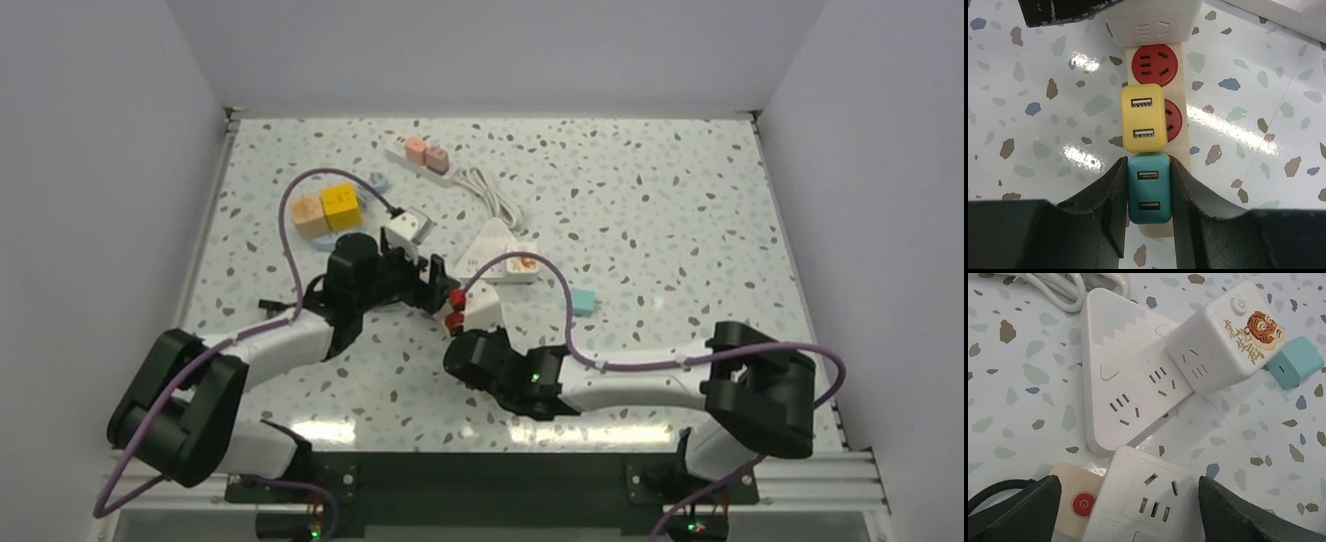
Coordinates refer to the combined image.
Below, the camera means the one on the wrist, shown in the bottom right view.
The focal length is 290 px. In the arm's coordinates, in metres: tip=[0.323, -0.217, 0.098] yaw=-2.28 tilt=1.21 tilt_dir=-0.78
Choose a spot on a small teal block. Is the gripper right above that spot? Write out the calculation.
Small teal block: at (1293, 363)
Going straight down, the gripper lands at: (1128, 481)
Gap right in the image ≈ 0.172 m
Gap up in the image ≈ 0.136 m
Image right, in the arm's axes = (cos(yaw), sin(yaw)) = (cos(-2.28), sin(-2.28)) = (-0.651, -0.759)
Image up, in the arm's axes = (-sin(yaw), cos(yaw)) = (0.759, -0.651)
Move = gap right × image right + gap up × image up = 0.172 × (-0.651, -0.759) + 0.136 × (0.759, -0.651) = (-0.009, -0.219) m
Goal = tip + move = (0.323, -0.217) + (-0.009, -0.219) = (0.314, -0.436) m
Length of the move = √((-0.009)² + (-0.219)²) = 0.219 m
Lined up (within 0.02 m)? 0.219 ≥ 0.02, so no
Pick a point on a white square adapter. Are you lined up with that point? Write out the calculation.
White square adapter: at (1151, 510)
Going straight down, the gripper lands at: (1128, 481)
Gap right in the image ≈ 0.011 m
Gap up in the image ≈ -0.014 m
Image right, in the arm's axes = (cos(yaw), sin(yaw)) = (cos(-2.28), sin(-2.28)) = (-0.651, -0.759)
Image up, in the arm's axes = (-sin(yaw), cos(yaw)) = (0.759, -0.651)
Move = gap right × image right + gap up × image up = 0.011 × (-0.651, -0.759) + (-0.014) × (0.759, -0.651) = (-0.018, 0.001) m
Goal = tip + move = (0.323, -0.217) + (-0.018, 0.001) = (0.305, -0.216) m
Length of the move = √((-0.018)² + 0.001²) = 0.018 m
Lined up (within 0.02 m)? 0.018 < 0.02, so yes
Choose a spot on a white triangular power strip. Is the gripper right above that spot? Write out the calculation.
White triangular power strip: at (1125, 379)
Going straight down, the gripper lands at: (1128, 481)
Gap right in the image ≈ 0.003 m
Gap up in the image ≈ 0.091 m
Image right, in the arm's axes = (cos(yaw), sin(yaw)) = (cos(-2.28), sin(-2.28)) = (-0.651, -0.759)
Image up, in the arm's axes = (-sin(yaw), cos(yaw)) = (0.759, -0.651)
Move = gap right × image right + gap up × image up = 0.003 × (-0.651, -0.759) + 0.091 × (0.759, -0.651) = (0.067, -0.062) m
Goal = tip + move = (0.323, -0.217) + (0.067, -0.062) = (0.390, -0.279) m
Length of the move = √(0.067² + (-0.062)²) = 0.091 m
Lined up (within 0.02 m)? 0.091 ≥ 0.02, so no
